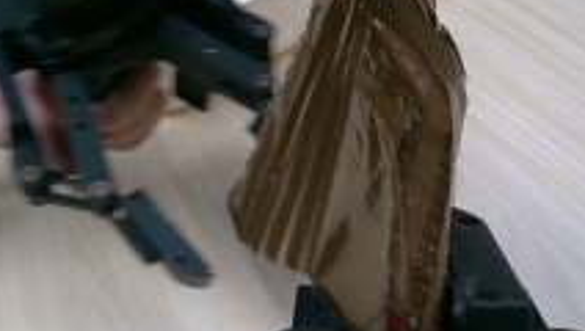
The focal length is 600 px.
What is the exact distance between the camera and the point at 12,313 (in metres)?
0.328

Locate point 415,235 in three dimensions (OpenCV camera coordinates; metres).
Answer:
(0.015, 0.009, 0.073)

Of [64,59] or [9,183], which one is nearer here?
[64,59]

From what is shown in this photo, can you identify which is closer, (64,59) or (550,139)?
(64,59)

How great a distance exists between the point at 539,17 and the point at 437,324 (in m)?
0.325

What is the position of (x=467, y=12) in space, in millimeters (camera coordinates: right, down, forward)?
(112, -97, 379)

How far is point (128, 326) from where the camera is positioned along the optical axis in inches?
11.60

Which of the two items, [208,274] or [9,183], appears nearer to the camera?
[208,274]

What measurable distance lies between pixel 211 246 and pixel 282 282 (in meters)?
0.051

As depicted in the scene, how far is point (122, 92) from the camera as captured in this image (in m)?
0.265

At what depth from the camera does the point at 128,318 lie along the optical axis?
298 millimetres

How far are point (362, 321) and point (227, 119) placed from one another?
32.0 cm

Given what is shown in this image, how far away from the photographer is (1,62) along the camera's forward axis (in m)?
0.221

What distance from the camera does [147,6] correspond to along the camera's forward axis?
0.787 ft

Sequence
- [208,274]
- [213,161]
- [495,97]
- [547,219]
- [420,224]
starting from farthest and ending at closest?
[213,161], [495,97], [547,219], [208,274], [420,224]

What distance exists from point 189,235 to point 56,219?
9.8 centimetres

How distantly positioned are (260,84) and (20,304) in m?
0.193

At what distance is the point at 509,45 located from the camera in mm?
344

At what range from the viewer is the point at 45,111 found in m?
0.229

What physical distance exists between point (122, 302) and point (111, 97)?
10.7 cm

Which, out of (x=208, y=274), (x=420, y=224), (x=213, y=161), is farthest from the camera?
(x=213, y=161)

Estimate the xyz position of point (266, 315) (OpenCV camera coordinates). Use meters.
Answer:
(-0.011, 0.069, 0.271)

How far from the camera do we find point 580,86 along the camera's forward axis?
0.998 ft
